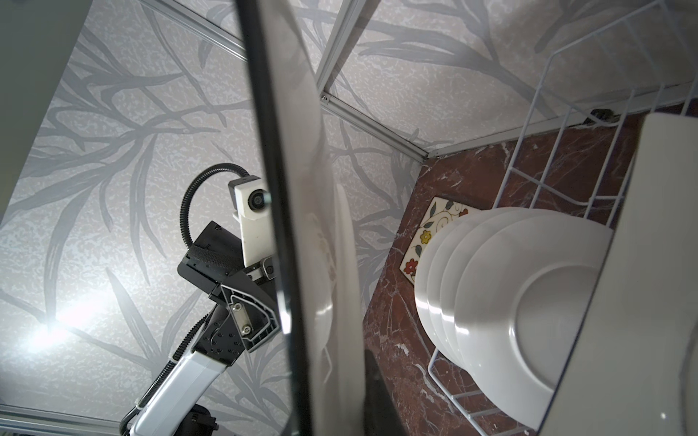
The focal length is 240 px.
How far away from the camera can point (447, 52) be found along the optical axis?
421 mm

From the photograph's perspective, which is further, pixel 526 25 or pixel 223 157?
pixel 223 157

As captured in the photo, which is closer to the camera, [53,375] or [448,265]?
[448,265]

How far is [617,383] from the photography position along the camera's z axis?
0.382 feet

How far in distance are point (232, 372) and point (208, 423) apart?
0.37 meters

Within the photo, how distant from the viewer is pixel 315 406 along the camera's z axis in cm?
6.5

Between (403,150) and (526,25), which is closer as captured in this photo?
(526,25)

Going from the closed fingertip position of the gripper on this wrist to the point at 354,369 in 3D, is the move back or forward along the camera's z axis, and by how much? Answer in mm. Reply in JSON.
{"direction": "back", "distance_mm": 21}

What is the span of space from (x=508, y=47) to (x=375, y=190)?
0.49 m

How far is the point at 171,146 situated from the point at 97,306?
1.435 ft

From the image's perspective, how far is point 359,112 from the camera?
0.75 metres

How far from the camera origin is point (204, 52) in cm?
65.1

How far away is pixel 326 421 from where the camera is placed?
63 millimetres

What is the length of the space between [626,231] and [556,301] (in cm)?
13.5

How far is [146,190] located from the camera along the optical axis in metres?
0.65

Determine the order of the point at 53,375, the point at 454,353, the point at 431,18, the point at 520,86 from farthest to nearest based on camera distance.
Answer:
the point at 53,375, the point at 520,86, the point at 431,18, the point at 454,353

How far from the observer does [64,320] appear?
0.62 m

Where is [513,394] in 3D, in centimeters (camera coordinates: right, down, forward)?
(16.5, 15.5, 23.3)

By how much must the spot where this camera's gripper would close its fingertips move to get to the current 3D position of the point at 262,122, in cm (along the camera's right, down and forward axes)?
(-1.6, -7.0, -4.0)

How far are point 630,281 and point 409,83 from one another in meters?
0.52

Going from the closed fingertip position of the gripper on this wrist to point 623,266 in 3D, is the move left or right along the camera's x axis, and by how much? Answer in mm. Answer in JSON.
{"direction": "right", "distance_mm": 141}

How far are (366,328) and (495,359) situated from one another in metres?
0.54

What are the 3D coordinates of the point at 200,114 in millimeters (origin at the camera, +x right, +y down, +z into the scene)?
(-378, -267, 662)

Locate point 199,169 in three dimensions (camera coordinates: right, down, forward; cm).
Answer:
(-38.7, -13.0, 67.4)

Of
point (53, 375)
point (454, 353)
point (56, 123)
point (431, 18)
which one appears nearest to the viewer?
point (454, 353)

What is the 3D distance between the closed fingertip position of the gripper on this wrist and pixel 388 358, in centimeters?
58.2

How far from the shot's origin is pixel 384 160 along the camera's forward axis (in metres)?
0.81
